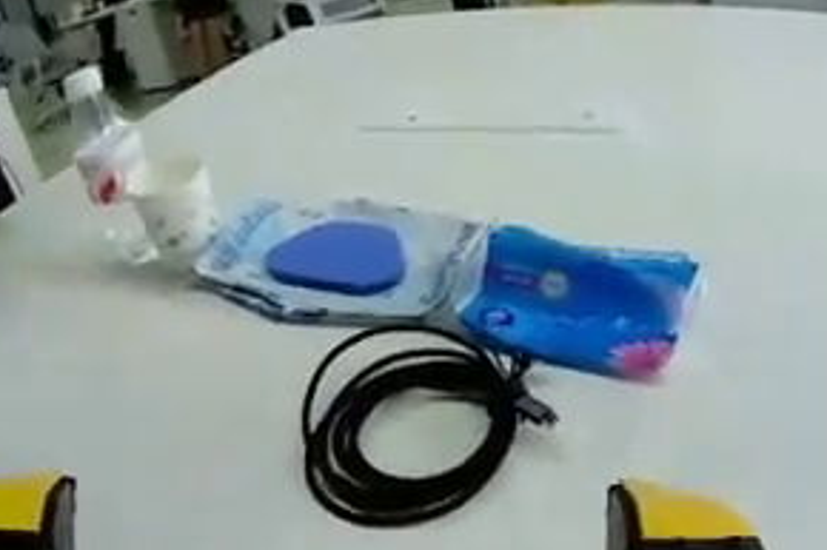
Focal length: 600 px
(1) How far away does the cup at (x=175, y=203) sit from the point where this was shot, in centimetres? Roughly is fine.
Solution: Depth: 45 centimetres.
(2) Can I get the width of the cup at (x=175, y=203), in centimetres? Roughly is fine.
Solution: Maybe 6 centimetres.
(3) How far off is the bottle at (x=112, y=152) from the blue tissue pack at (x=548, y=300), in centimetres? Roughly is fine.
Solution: Around 36 centimetres.
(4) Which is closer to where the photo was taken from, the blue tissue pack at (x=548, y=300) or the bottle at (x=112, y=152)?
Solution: That would be the blue tissue pack.
